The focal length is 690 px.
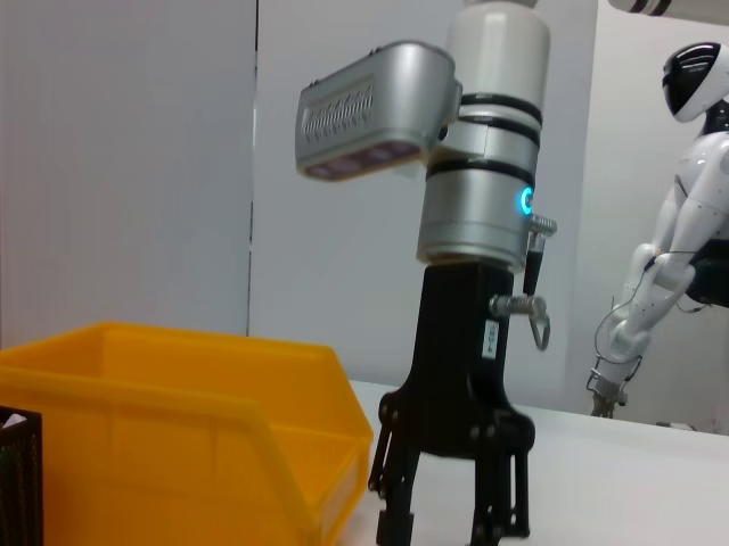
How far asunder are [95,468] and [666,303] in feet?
5.602

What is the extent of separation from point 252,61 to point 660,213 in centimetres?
155.3

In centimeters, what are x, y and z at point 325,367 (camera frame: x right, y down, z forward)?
(-2.2, 6.4, 48.7)

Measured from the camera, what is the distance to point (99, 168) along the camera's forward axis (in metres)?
0.608

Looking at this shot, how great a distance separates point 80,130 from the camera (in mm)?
583

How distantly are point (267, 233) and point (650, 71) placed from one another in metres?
1.767

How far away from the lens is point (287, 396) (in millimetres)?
495

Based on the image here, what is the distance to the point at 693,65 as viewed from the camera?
1877mm

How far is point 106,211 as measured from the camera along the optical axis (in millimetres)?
620

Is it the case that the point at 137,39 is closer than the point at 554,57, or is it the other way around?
the point at 137,39

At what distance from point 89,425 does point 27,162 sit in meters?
0.242

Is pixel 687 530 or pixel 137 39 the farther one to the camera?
pixel 137 39

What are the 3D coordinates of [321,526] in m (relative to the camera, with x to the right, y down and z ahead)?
(-0.019, 0.137, 0.381)

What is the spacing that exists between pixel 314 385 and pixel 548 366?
1.362 ft

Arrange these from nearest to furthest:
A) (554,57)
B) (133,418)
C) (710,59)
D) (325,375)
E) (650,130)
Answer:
(133,418) < (325,375) < (554,57) < (710,59) < (650,130)

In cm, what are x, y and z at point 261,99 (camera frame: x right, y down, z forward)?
(-11.8, -22.0, 86.1)

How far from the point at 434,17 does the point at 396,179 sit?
0.619ft

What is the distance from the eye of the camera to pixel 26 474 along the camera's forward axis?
350 millimetres

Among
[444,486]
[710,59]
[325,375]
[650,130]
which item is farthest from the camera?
[650,130]

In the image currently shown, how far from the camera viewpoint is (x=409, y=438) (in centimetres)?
35.5

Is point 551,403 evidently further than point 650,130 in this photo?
No

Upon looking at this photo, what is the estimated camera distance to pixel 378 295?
85.4 cm

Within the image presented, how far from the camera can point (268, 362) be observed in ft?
1.627
